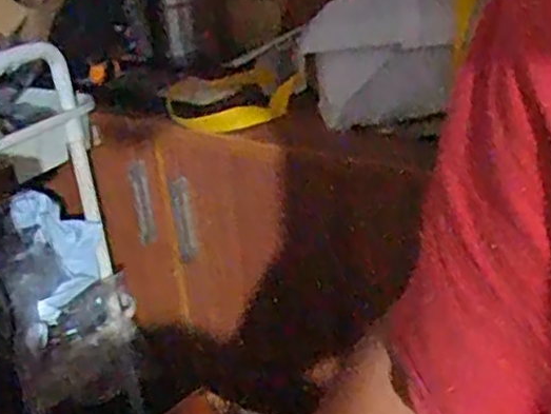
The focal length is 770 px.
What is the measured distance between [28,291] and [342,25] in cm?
44.8

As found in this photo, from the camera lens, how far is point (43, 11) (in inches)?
41.49

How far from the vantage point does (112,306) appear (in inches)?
37.28

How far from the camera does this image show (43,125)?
2.708ft

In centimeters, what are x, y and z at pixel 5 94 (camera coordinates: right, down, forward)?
(-34.0, -14.2, 95.6)

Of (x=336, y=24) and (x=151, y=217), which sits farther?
(x=151, y=217)

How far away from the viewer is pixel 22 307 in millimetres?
827

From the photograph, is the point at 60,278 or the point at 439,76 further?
the point at 60,278

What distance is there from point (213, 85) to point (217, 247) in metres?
0.185

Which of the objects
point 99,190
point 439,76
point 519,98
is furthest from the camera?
point 99,190

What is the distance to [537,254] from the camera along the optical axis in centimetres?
27.5

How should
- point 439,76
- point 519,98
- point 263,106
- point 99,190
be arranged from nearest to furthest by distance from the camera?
point 519,98
point 439,76
point 263,106
point 99,190

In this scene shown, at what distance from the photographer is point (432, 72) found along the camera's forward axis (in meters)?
0.749

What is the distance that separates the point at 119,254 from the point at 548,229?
30.35 inches

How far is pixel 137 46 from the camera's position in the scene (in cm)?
100.4

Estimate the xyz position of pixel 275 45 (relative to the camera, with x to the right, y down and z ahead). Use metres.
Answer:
(0.000, -0.178, 0.858)

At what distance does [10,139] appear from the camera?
814mm

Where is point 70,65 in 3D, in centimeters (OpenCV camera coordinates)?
(-24.6, -16.9, 91.4)

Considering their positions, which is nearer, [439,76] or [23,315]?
[439,76]

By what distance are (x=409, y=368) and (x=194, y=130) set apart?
18.81 inches

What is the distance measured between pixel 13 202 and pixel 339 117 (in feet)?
1.357

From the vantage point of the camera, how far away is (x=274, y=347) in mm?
844

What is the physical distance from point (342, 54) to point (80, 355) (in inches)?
18.16
